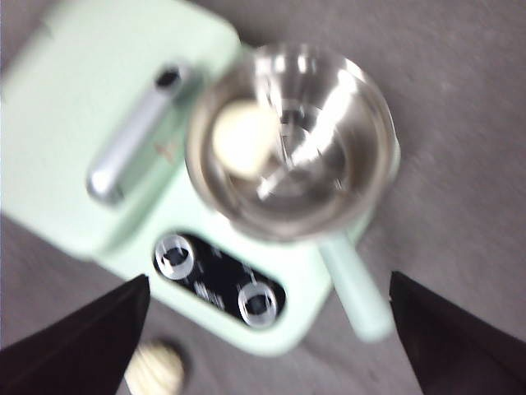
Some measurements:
### how far away is the smooth plain bun seen at 245,138 from the camera in this shot
[A] 15cm
[B] 8cm
[C] 29cm
[D] 57cm
C

### 7cm of clearance, enough for the smooth plain bun seen at 245,138?
[A] No
[B] Yes
B

### Please tell me the depth of the steamer seen at 292,140 as seen from the camera.
[A] 31cm
[B] 47cm
[C] 69cm
A

